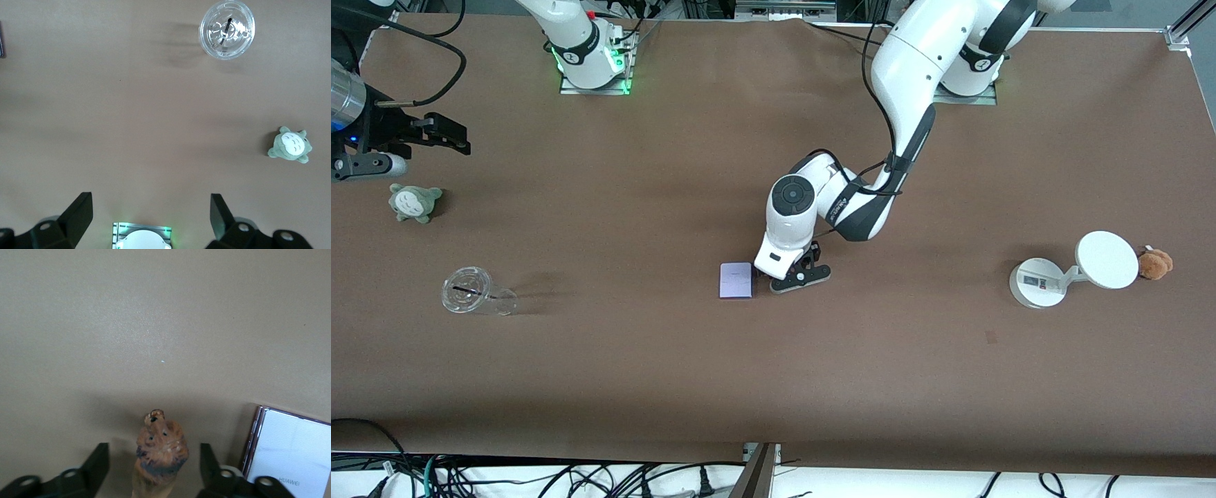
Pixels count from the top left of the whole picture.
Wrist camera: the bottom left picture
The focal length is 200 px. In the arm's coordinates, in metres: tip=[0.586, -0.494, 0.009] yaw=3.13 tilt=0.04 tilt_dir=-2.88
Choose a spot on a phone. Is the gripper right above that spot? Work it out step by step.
Phone: at (290, 457)
Where the gripper would land: (154, 451)
Error right in the picture ≈ 0.120 m
Error up in the picture ≈ -0.014 m
Picture right, in the arm's axes = (cos(yaw), sin(yaw)) = (cos(3.13), sin(3.13)) = (-1.000, 0.012)
Picture up, in the arm's axes = (-sin(yaw), cos(yaw)) = (-0.012, -1.000)
Move = error right · picture right + error up · picture up = 0.120 · (-1.000, 0.012) + (-0.014) · (-0.012, -1.000) = (-0.120, 0.015) m
New position = tip + move = (0.586, -0.494) + (-0.120, 0.015) = (0.466, -0.479) m
Distance to move = √((-0.120)² + 0.015²) = 0.121 m
Lined up (within 0.02 m)? 0.121 ≥ 0.02, so no
